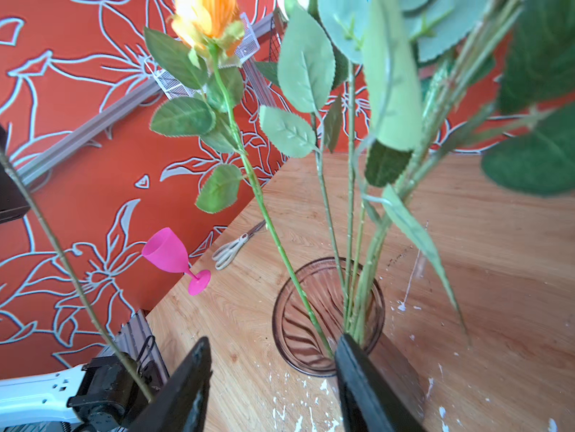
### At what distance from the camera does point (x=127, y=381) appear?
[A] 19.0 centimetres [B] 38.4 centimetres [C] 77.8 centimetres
B

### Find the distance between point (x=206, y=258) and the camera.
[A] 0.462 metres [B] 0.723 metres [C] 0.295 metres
B

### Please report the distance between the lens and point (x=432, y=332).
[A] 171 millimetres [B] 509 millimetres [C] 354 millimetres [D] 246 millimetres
C

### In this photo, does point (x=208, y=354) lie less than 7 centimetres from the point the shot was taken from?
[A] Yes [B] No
B

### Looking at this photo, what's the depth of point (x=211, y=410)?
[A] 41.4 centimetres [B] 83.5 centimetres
A

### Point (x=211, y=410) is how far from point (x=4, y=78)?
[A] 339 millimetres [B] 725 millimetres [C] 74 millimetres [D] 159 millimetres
B

